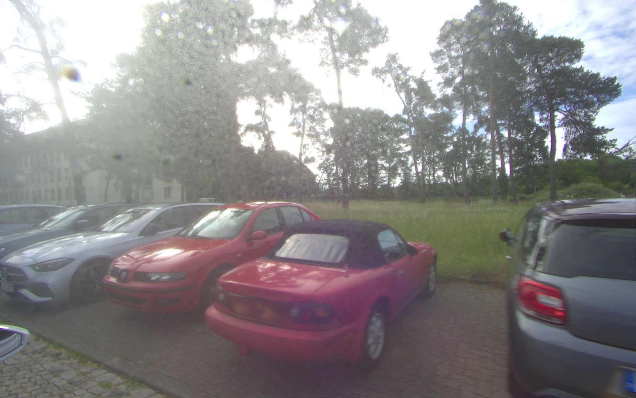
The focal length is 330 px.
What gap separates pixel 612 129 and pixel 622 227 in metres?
45.9

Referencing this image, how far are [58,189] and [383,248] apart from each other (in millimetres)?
77917

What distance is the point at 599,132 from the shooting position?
3546 cm

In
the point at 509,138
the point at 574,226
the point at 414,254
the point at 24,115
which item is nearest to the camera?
the point at 574,226

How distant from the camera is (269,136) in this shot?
15010 millimetres

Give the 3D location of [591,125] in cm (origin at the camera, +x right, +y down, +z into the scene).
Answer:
(3036, -849, 3611)

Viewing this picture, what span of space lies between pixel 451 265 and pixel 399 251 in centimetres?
249

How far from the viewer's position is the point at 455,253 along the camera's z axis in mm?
6721

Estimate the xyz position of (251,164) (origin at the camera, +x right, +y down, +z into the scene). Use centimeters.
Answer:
(-335, -194, 1622)

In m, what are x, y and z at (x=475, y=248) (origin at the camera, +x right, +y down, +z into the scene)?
(3.45, 0.92, 7.13)

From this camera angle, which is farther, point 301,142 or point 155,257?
point 301,142

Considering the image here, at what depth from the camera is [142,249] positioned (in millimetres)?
4652

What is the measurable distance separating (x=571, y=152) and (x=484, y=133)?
1183 centimetres

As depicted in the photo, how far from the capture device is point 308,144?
188ft

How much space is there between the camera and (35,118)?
2192 centimetres

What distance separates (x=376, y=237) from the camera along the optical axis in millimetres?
3446

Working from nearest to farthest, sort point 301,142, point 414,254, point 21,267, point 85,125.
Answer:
point 414,254, point 21,267, point 85,125, point 301,142

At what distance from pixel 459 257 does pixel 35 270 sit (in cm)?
719

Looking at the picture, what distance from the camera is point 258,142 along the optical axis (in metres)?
15.0

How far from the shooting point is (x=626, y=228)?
81.3 inches

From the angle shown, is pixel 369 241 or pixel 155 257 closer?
pixel 369 241

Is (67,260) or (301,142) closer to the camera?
(67,260)

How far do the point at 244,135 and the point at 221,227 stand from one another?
29.7 ft
